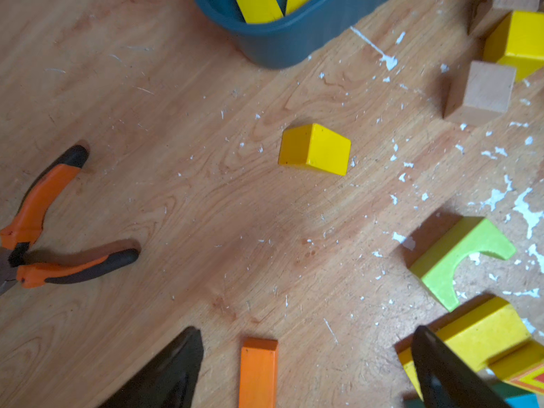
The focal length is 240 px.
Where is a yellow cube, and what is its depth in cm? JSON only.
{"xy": [314, 149], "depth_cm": 17.5}
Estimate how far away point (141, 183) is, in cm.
21.8
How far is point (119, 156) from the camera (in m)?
0.221
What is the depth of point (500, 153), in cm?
18.7
